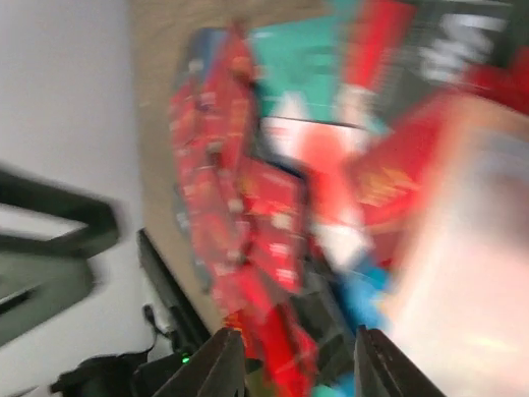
Camera frame vertical offset sign from the tool axis for the salmon card holder at (513, 252):
up
forward distance from the fingertips along the gripper's axis to the salmon card holder at (513, 252):
1 inch
the salmon card holder at (513, 252) lateral side vs the fingertips:
right
